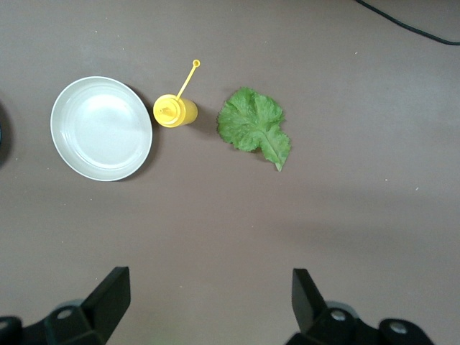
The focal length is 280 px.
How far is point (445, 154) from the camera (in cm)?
53.5
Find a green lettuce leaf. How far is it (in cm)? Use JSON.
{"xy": [249, 118], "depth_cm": 52.1}
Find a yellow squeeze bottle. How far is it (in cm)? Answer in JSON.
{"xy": [173, 111], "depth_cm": 39.0}
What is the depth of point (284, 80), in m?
0.52
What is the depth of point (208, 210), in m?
0.58
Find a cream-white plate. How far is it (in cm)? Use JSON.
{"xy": [101, 125], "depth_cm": 54.4}
